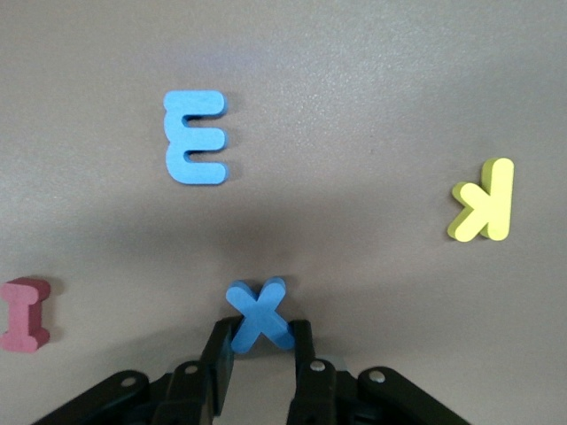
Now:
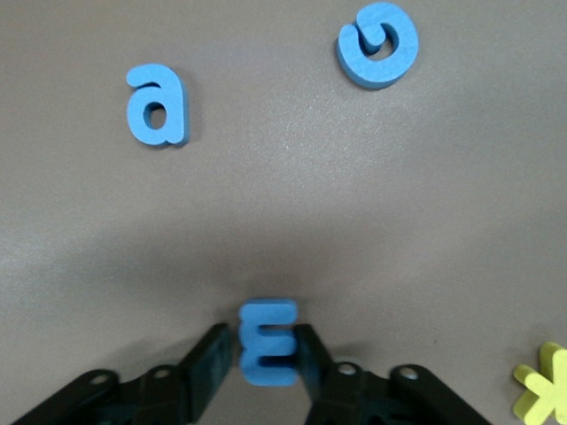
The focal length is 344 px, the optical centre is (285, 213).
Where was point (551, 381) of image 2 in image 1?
[487, 194]
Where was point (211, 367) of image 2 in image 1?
on the gripper
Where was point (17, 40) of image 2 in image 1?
out of view
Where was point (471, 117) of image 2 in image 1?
out of view
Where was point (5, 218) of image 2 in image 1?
out of view
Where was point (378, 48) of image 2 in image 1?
out of view
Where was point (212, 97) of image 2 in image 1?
out of view
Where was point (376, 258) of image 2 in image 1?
[312, 50]
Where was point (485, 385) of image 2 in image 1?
[421, 202]
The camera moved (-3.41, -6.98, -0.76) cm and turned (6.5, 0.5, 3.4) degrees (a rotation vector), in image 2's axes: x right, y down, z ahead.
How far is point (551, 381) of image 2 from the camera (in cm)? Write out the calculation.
In image 1: (487, 194)
Lens distortion: small
Corrected for the turn = (487, 194) rotated by (-6.5, -0.5, -3.4) degrees = (482, 221)
Disparity in y = 221 - 381 = -160 px
Pixels from centre = 221 - 213 = 8 px
Depth = (focal length * move down - pixels from centre * move ahead) / disparity = (344 * (-6.98) - 8 * (-0.76)) / (-160) = (-2401.12 - (-6.08)) / (-160) = -2395.04 / (-160) = 15.0 cm
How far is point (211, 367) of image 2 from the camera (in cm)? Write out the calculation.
In image 1: it moves with the camera, so can't triangulate
Depth by eye ≈ 13.2 cm
